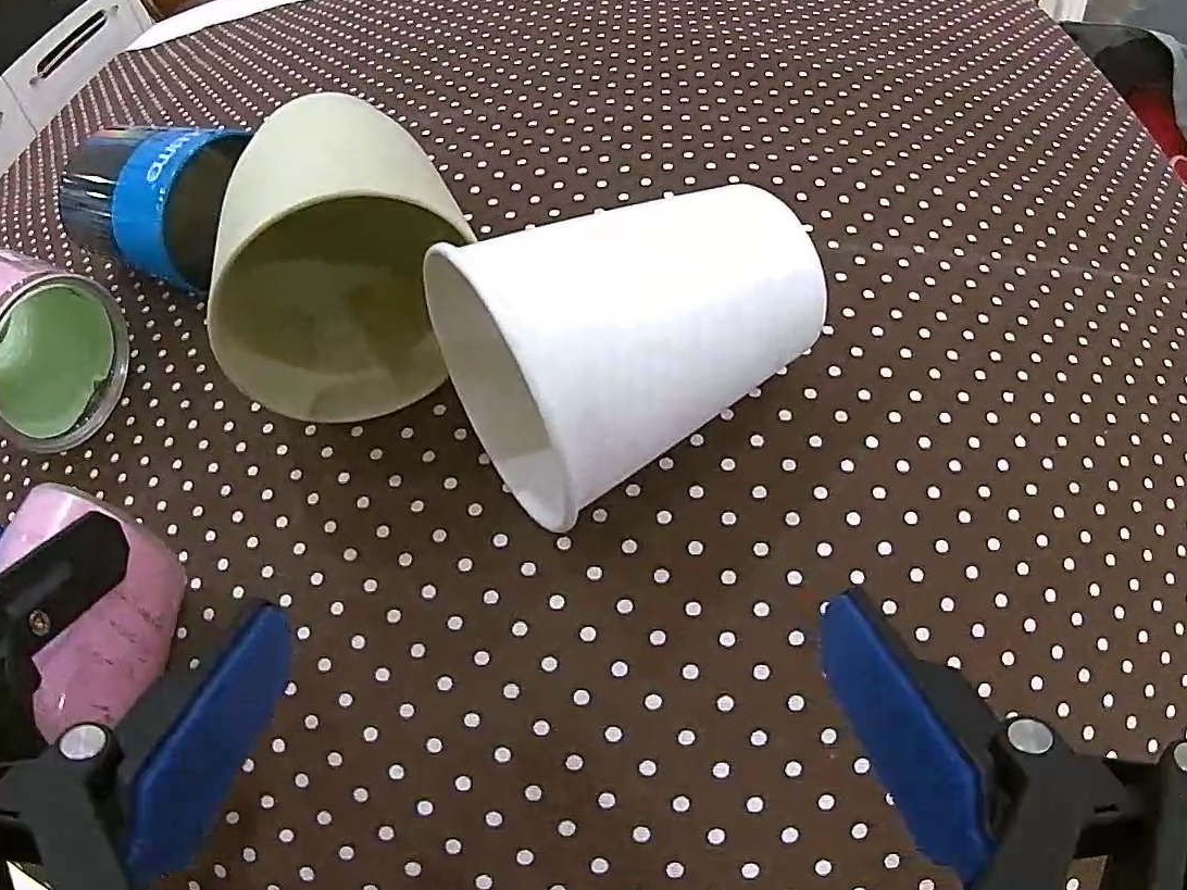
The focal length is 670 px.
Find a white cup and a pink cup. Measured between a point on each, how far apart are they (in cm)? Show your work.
White cup: pixel (591, 341), depth ≈ 13.2 cm
Pink cup: pixel (108, 655), depth ≈ 13.0 cm
Gap in the image plane ≈ 13.8 cm
Depth gap = 13.2 − 13.0 = 0.2 cm
Distance = √(gap in the image plane² + depth gap²) = √(13.8² + 0.2²) = 13.8 cm
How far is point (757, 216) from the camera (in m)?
0.157
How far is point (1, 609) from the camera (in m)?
0.093
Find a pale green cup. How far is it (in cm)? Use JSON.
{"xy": [308, 190], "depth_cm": 14.9}
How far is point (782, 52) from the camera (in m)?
0.297
